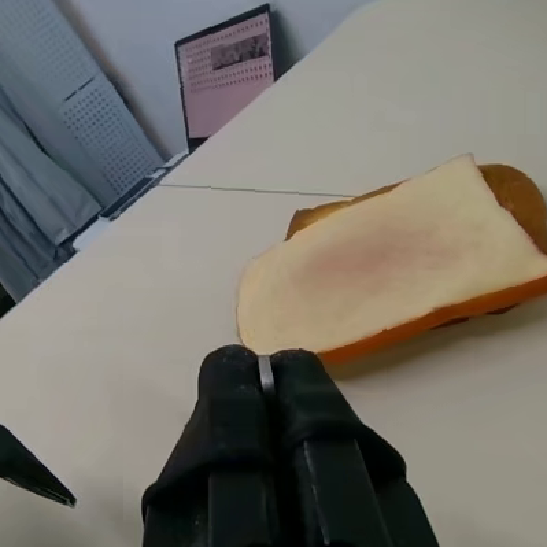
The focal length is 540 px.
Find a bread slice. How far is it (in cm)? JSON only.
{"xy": [420, 257], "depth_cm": 23.5}
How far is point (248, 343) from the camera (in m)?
0.255
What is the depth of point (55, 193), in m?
1.286
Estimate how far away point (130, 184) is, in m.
1.471
